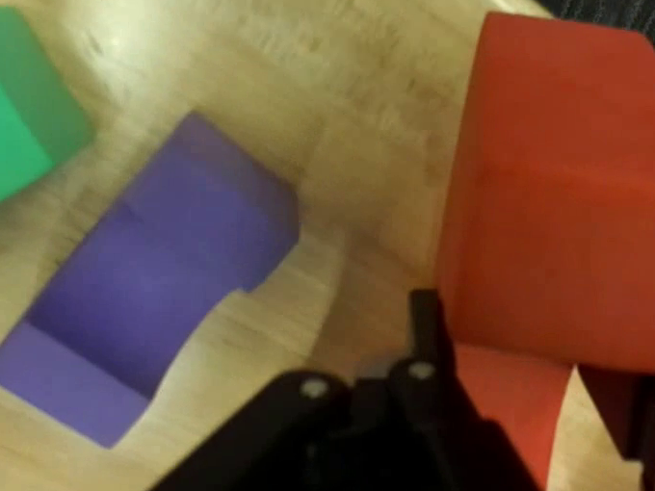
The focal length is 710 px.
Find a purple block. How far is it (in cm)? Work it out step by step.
Location: (149, 270)
Edges: (85, 236), (195, 330)
Size in the image = sqrt((195 - 85)^2 + (330 - 236)^2) = 145 px
Real size ≈ 3.5 cm
Distance from the camera = focal length * real size / size in the image = 710 * 3.5 / 145 = 17.1 cm
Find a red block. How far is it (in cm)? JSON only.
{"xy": [584, 222], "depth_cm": 11.0}
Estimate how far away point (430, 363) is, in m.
0.129
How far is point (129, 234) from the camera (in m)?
0.164
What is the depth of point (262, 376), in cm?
22.2
